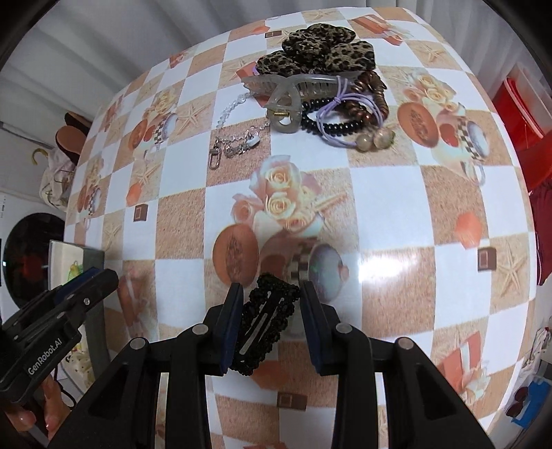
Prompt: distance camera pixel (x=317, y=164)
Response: 16.4 centimeters.

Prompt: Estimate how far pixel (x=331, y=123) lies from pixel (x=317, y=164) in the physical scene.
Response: 4.5 centimeters.

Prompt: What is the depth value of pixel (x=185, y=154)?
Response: 20.7 centimeters.

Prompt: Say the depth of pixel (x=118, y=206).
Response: 23.4 centimeters.

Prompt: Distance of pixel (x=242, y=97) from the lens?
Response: 19.7 centimeters.

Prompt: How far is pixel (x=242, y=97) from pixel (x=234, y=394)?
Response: 30.4 centimeters.

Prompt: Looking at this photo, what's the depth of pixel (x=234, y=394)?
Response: 15.6 centimeters.

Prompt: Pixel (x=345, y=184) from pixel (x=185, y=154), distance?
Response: 16.7 centimeters.

